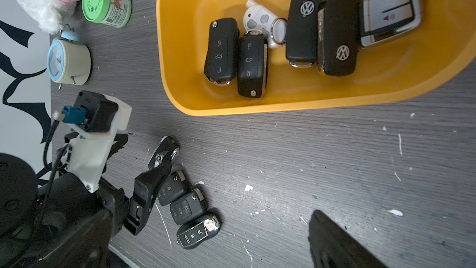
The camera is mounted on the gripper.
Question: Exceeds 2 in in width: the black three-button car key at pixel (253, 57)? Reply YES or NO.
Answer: NO

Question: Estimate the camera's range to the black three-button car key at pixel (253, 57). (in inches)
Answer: 8.5

